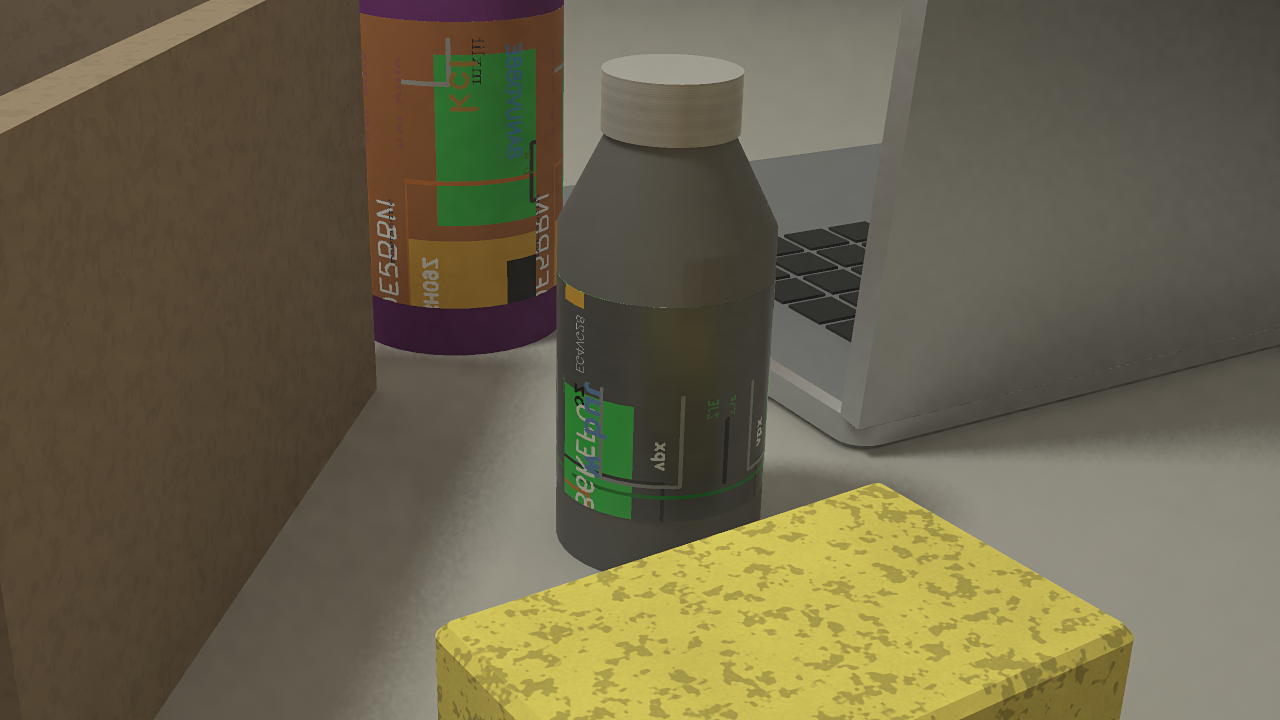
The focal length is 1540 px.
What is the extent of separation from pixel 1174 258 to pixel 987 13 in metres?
0.115

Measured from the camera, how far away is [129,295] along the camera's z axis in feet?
0.882

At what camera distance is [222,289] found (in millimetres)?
312

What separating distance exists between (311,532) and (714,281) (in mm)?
116

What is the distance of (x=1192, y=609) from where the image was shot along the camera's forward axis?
1.107 ft

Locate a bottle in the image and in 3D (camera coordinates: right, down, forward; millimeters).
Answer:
(662,317), at (5, -9, 318)

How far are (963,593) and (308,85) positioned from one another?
19.0 cm

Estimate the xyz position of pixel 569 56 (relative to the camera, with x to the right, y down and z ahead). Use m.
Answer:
(-0.039, -0.169, 0.858)

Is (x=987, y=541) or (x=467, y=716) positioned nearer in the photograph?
(x=467, y=716)

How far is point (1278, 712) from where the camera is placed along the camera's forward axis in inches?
11.93

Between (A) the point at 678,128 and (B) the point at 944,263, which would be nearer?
(A) the point at 678,128

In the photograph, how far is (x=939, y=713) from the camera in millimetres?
242

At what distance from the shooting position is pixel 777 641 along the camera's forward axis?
0.258 meters

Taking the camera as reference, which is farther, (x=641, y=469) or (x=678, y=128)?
(x=641, y=469)

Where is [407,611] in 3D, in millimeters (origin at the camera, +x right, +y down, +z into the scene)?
(-50, 54, 329)

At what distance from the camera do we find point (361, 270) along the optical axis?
41.2 centimetres

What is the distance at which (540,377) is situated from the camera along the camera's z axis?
17.54 inches

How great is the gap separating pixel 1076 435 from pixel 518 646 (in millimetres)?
216
